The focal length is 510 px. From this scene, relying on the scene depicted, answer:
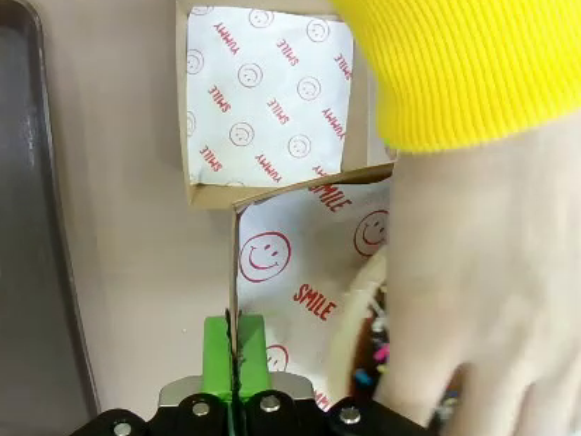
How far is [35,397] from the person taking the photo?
0.385m

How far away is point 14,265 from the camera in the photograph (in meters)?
0.351

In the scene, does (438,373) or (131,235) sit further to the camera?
(131,235)

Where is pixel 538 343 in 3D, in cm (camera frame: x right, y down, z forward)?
(6.7, 3.4, 12.4)

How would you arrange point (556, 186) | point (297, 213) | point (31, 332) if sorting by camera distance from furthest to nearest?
point (31, 332)
point (297, 213)
point (556, 186)

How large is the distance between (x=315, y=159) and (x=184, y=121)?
0.336ft

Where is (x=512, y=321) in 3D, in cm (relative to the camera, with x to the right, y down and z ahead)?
(5.8, 2.7, 12.2)

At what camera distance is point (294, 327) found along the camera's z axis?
0.167 metres

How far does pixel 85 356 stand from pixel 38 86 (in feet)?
0.716

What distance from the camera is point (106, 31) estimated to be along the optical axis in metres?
0.327

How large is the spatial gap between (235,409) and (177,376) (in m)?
0.319

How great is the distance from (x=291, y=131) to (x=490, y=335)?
0.274 m

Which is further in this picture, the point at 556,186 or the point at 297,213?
the point at 297,213

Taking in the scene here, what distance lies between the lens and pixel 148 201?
36.7 centimetres

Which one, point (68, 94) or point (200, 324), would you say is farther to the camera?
point (200, 324)

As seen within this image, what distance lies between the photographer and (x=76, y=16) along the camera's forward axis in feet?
1.047

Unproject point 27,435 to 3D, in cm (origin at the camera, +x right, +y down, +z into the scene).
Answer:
(-23.4, 20.4, 39.4)

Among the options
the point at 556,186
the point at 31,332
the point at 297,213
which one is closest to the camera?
the point at 556,186

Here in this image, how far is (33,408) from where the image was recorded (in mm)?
388

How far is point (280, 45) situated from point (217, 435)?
0.311 meters

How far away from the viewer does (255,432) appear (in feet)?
0.318

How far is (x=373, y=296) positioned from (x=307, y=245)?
0.027 metres

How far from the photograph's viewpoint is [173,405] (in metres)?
0.107
